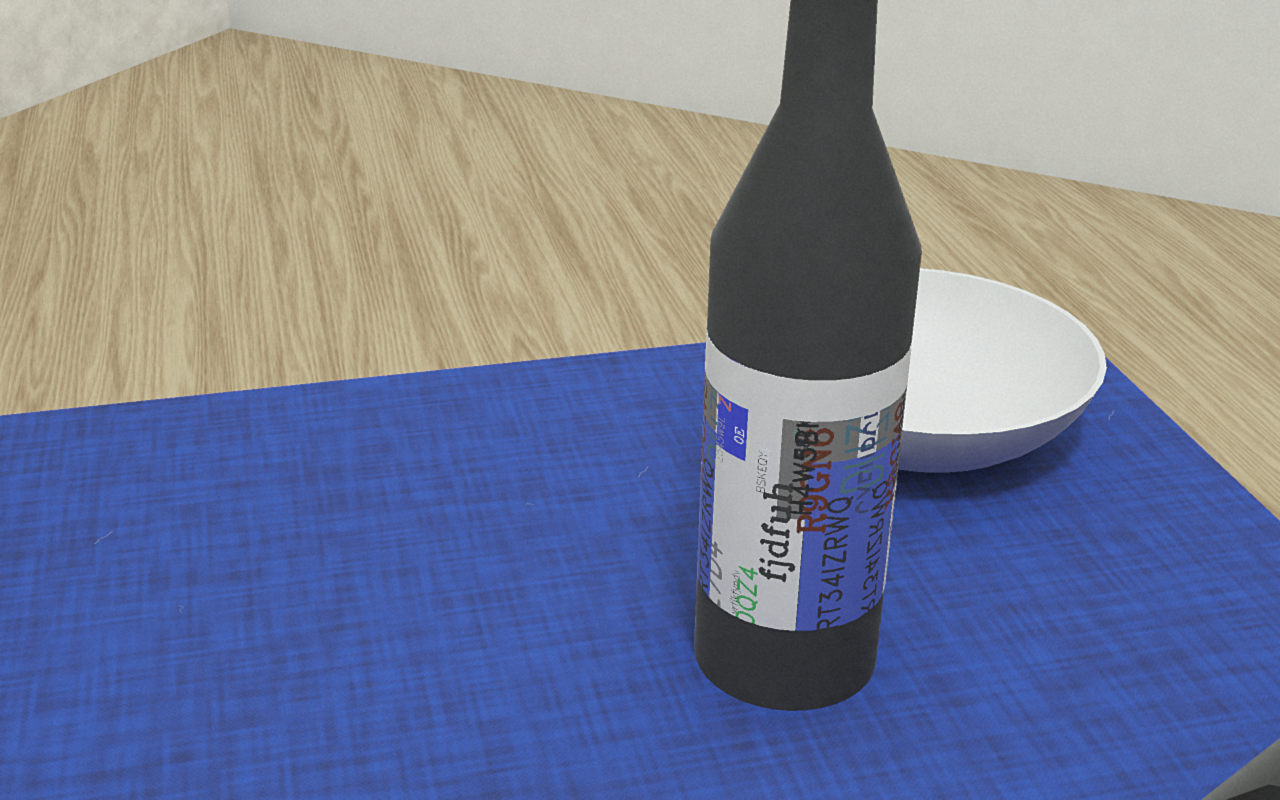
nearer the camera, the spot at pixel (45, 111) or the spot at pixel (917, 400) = The spot at pixel (917, 400)
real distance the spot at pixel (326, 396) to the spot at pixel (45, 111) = 264.9 cm
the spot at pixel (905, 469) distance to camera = 76.9 cm
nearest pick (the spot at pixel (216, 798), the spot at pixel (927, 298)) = The spot at pixel (216, 798)
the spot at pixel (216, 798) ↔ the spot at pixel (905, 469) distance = 35.4 cm
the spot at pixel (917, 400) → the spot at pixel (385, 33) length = 290.0 cm
